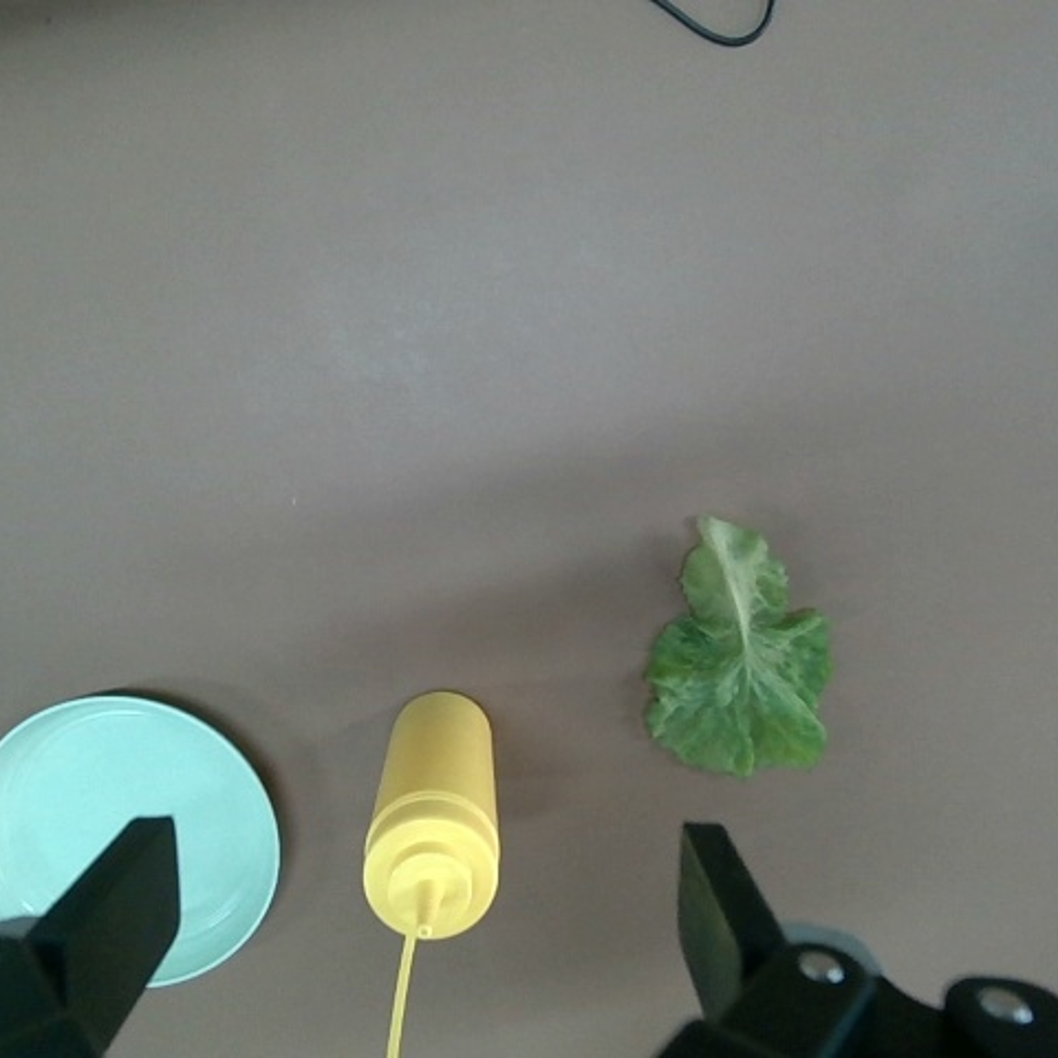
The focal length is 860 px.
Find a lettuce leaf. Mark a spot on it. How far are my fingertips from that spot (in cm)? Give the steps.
Where the fingertips would meet: at (438, 843), depth: about 16.4 cm
Lettuce leaf: at (741, 666), depth: about 52.1 cm
Ahead = object depth - fingertip depth = 52.1 - 16.4 = 35.7 cm
Right of the fingertips: about 16.2 cm
Down from the fingertips: about 2.2 cm
Total distance = sqrt(ahead^2 + right^2 + down^2) = sqrt(35.7^2 + 16.2^2 + 2.2^2) = 39.3 cm
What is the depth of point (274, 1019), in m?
0.582
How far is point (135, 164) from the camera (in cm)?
49.2
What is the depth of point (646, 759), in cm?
55.2
